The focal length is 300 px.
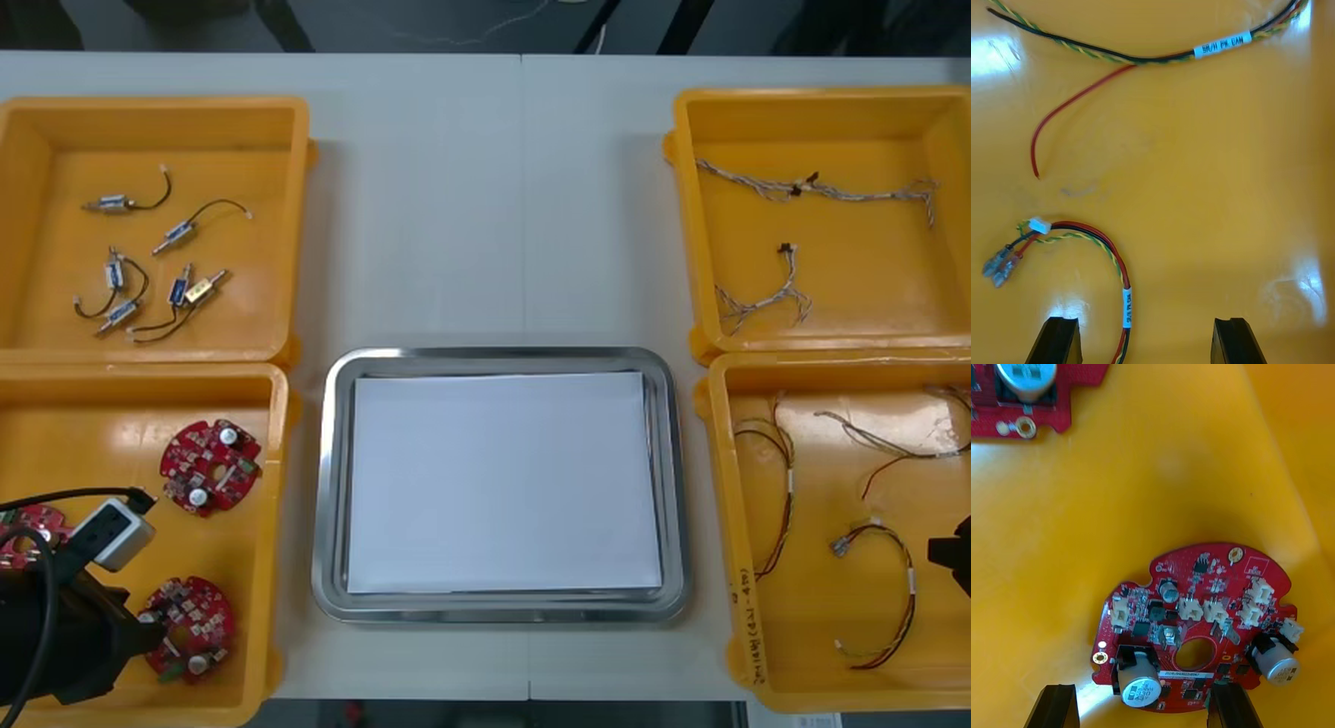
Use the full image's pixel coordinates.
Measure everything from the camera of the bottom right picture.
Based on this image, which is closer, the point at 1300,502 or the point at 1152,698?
the point at 1152,698

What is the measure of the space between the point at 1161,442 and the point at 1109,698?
115 millimetres

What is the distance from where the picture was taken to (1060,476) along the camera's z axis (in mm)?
109

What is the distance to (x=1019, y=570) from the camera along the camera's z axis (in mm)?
112

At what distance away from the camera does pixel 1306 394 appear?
0.104 meters

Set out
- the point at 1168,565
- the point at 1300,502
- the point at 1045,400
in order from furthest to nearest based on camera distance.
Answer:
the point at 1300,502 > the point at 1168,565 > the point at 1045,400

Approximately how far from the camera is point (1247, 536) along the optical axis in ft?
0.444

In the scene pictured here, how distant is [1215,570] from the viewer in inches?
4.68

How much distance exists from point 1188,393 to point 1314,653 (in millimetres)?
139

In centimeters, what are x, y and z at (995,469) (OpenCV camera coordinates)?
(-5.5, -2.7, 10.2)

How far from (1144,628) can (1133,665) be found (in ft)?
0.049

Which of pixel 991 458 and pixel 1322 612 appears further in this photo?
pixel 1322 612

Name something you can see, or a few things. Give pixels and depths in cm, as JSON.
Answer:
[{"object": "round red circuit board", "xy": [1198, 627], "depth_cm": 12.7}]

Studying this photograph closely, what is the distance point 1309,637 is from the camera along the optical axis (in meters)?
0.156

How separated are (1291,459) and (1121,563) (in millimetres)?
84

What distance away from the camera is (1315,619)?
0.511 ft

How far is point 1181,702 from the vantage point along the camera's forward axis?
0.470ft

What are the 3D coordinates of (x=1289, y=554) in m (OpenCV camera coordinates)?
(0.066, 0.004, 0.144)
